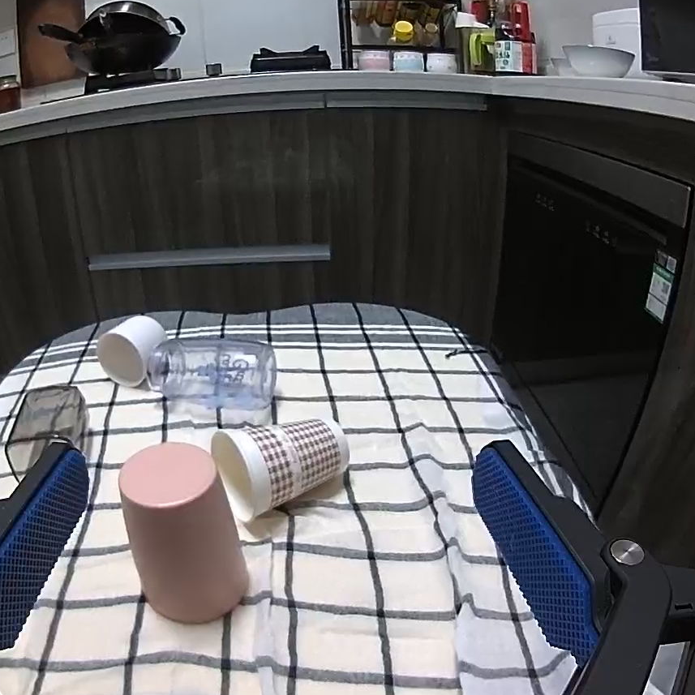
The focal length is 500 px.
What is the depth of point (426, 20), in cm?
124.1
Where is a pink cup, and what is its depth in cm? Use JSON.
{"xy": [184, 542], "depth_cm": 25.3}
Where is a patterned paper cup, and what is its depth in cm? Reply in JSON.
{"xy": [270, 465], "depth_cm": 34.7}
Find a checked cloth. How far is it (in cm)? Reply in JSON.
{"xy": [383, 663], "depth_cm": 24.3}
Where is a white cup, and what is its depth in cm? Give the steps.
Location: (126, 349)
Edge pixels: (111, 379), (143, 315)
Size in the image = √((143 - 111)² + (379 - 315)²) = 72 px
True size ≈ 8.4 cm
Depth = focal length × true size / size in the image = 500 × 8.4 / 72 = 58.3 cm
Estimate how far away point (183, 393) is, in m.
0.517
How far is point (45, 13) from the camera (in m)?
1.386
